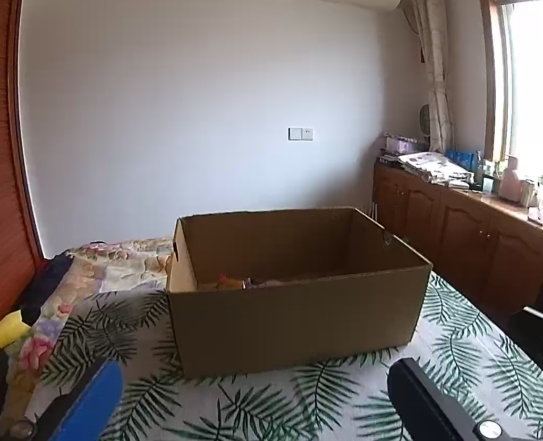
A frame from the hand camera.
<question>Depth to the surface at 281,414, please. (in m)</question>
<answer>0.29 meters</answer>
<question>Where in the image can you see the low wooden cabinet?</question>
<answer>496,229</answer>
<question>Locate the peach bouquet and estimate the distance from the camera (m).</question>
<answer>no peach bouquet visible</answer>
<question>What is the depth value of the open brown cardboard box at 296,319? (in m)</question>
<answer>0.33 meters</answer>
